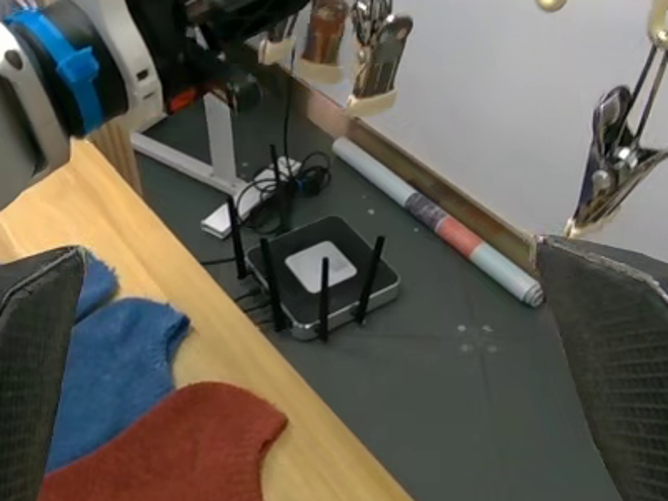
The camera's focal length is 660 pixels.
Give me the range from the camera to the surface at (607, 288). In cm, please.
9.1
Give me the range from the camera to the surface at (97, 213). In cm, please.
46.6
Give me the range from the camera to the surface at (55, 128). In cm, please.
21.1
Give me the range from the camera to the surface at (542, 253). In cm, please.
11.1
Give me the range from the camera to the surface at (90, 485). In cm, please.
31.8
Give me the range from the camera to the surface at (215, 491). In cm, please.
32.2
